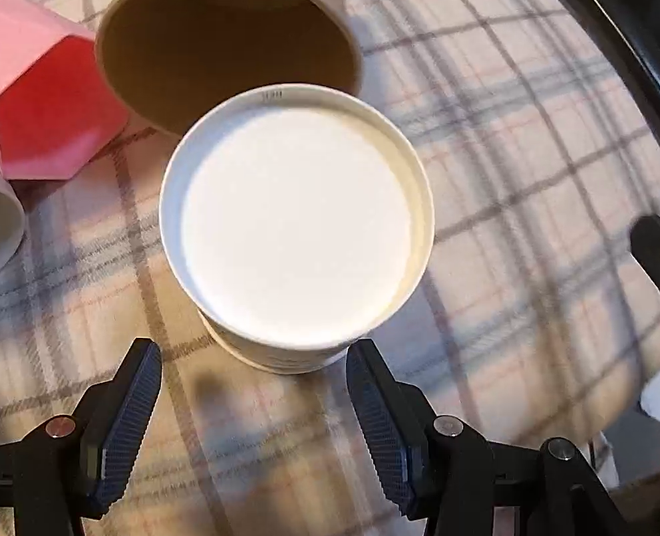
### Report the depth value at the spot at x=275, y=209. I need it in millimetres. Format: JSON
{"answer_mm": 75}

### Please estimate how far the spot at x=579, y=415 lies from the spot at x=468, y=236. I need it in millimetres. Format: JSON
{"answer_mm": 99}

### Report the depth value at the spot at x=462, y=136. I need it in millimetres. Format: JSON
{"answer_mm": 170}

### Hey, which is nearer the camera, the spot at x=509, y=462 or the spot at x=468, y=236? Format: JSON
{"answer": "spot at x=509, y=462"}

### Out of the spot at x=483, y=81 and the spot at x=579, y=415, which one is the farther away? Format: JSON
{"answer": "spot at x=483, y=81"}

